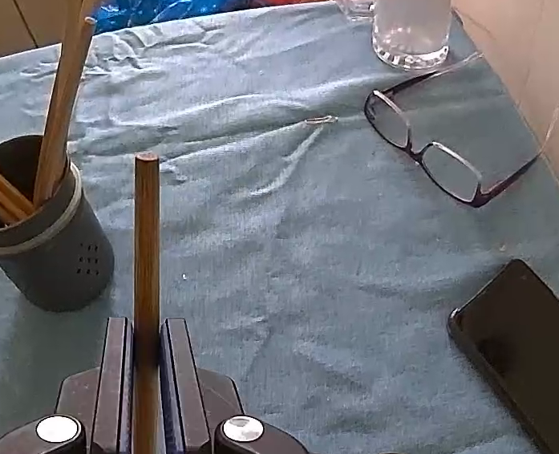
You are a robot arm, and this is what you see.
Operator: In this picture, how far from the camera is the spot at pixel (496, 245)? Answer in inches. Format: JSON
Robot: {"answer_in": 13.2}
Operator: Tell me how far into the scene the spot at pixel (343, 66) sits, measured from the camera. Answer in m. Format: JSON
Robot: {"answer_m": 0.463}
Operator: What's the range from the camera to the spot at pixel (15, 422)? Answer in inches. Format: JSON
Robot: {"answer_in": 10.5}
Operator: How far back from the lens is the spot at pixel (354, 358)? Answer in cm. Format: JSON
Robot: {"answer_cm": 29.4}
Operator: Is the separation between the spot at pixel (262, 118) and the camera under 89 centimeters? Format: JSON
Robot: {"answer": true}
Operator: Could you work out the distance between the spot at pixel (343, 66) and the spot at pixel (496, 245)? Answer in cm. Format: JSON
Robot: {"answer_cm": 23.0}
